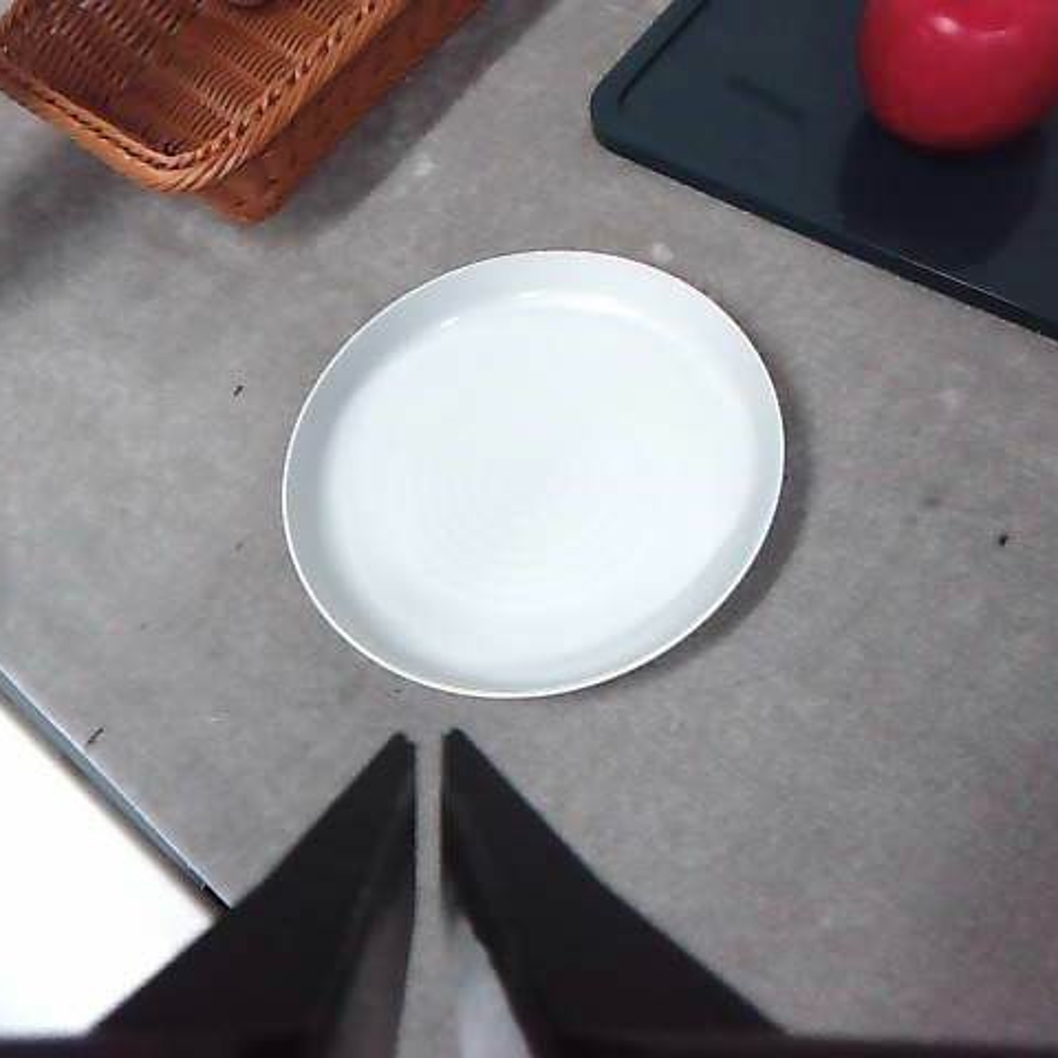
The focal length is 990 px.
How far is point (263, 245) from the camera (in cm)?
47.3
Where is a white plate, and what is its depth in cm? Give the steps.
Position in the image: (534, 468)
Edge pixels: (285, 473), (781, 473)
Size in the image = 781 - 285 = 496 px
Actual size ≈ 18.5 cm
Distance from the camera = focal length × actual size / size in the image = 990 × 18.5 / 496 = 36.9 cm
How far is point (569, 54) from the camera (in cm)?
47.1
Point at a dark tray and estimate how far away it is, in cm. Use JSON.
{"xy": [737, 98], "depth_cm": 42.9}
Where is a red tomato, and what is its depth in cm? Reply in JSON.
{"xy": [957, 71], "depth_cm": 34.4}
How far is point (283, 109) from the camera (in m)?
0.42
